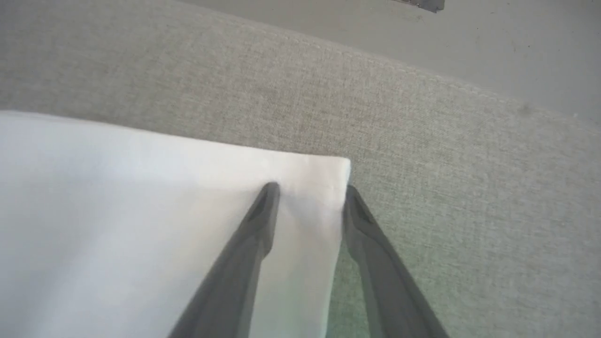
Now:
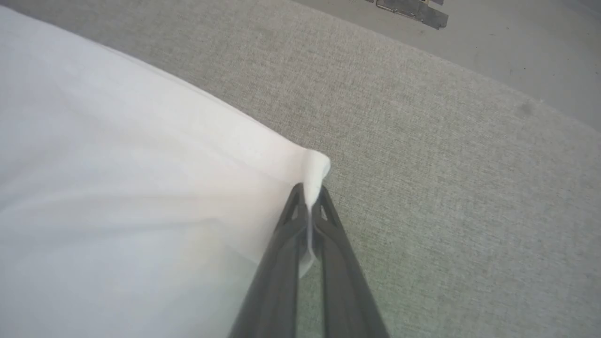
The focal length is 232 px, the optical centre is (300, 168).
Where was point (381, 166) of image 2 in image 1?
[425, 252]
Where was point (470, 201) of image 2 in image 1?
[524, 273]
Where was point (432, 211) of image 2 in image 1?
[484, 295]
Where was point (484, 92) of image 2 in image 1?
[528, 132]
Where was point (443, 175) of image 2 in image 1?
[494, 250]
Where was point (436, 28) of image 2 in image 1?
[434, 11]
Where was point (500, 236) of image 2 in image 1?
[554, 306]
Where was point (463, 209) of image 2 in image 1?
[517, 285]
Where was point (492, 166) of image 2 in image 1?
[544, 227]
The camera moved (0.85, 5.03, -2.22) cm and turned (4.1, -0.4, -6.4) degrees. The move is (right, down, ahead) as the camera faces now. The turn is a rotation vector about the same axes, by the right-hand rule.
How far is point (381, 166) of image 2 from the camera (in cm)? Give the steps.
Same point in image 1: (425, 252)
Lens distortion: small
With the camera's turn undone = (425, 252) rotated by (-4.1, 0.4, 6.4) degrees = (420, 286)
Parallax in y = 286 - 166 = 120 px
Pixels from centre = 286 - 168 = 118 px
Depth = (focal length * move down - pixels from centre * move ahead) / parallax = (232 * 5.03 - 118 * (-2.22)) / 120 = (1166.96 - (-261.96)) / 120 = 1428.92 / 120 = 11.9 cm
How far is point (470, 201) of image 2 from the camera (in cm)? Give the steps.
Same point in image 1: (524, 273)
Lens distortion: too large to triangulate
Depth by eye: about 12.1 cm
